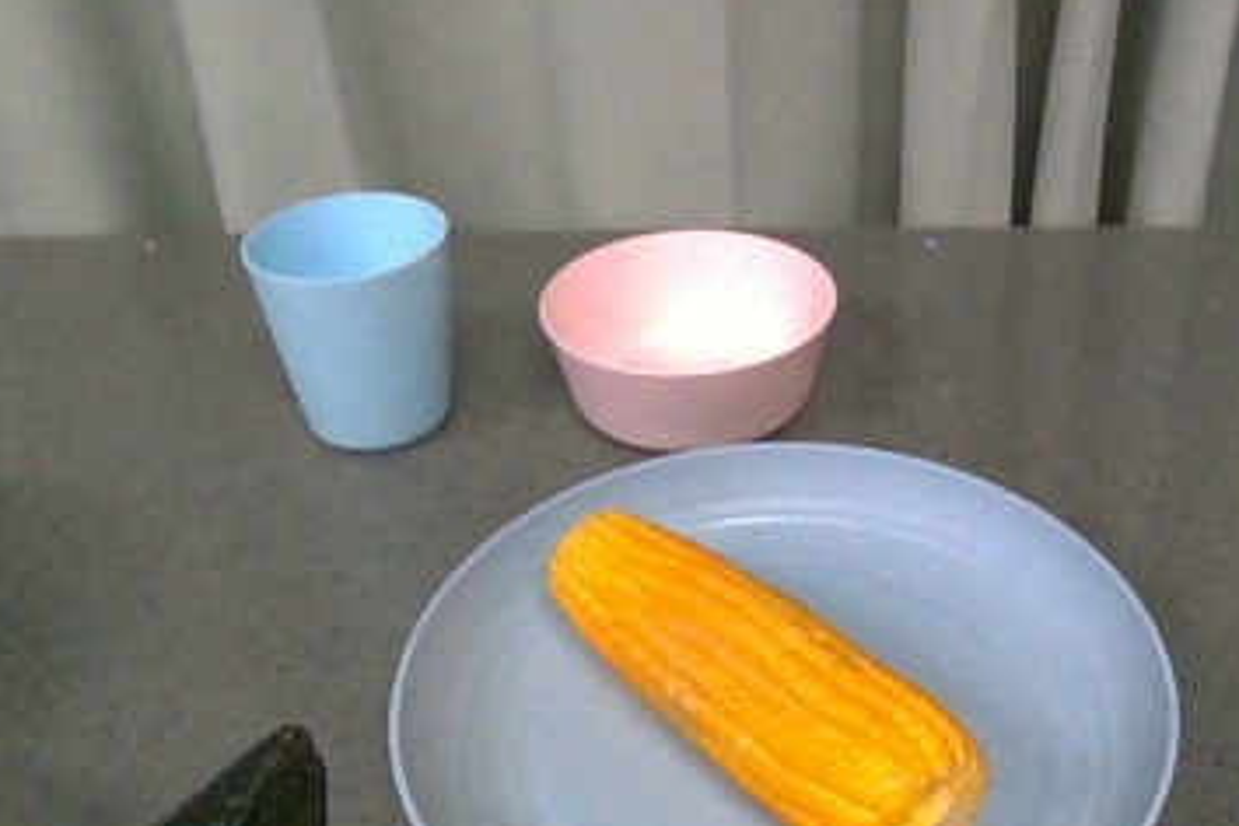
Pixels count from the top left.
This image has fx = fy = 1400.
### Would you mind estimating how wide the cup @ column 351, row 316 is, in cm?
6.6 cm

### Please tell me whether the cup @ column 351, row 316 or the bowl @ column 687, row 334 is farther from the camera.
the bowl

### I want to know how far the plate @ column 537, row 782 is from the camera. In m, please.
0.391 m

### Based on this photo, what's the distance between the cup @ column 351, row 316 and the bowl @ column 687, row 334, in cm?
15.4 cm

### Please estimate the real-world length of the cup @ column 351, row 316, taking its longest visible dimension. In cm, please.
10.2 cm

